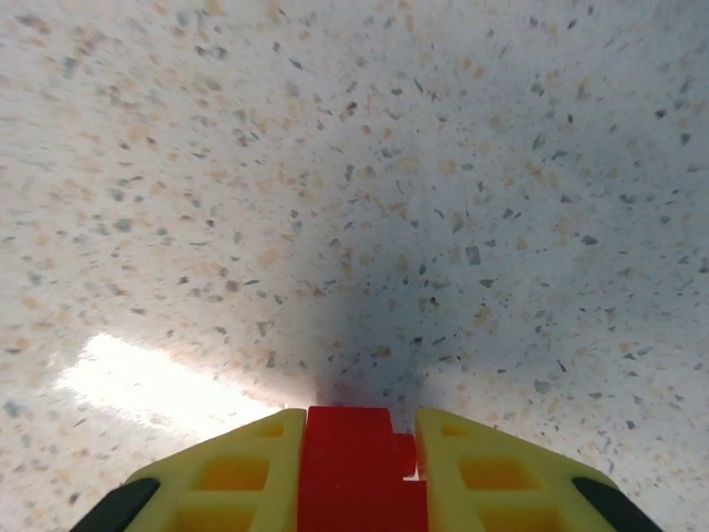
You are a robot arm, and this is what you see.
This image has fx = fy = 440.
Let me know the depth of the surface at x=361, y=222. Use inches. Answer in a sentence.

Measured from the camera, the surface at x=361, y=222 is 4.1 in away.

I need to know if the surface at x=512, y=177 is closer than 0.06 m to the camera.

nope

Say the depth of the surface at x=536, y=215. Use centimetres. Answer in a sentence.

The surface at x=536, y=215 appears at a camera distance of 10.3 cm.

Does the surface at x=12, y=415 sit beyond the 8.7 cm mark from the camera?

yep

